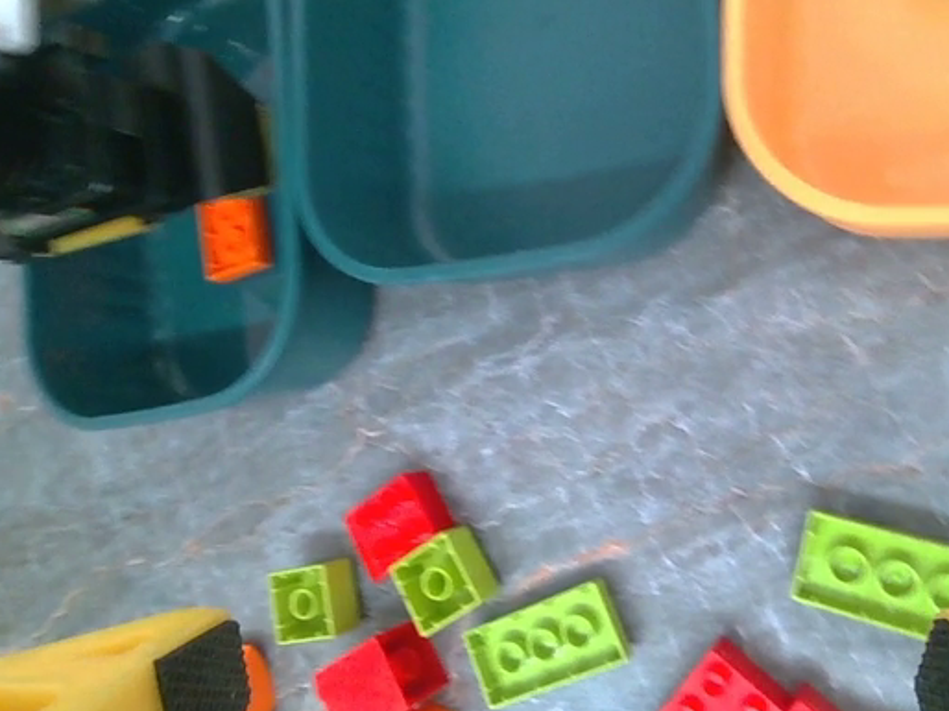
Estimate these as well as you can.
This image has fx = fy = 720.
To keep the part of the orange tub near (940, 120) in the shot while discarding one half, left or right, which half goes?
left

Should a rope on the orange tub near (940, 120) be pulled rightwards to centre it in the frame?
no

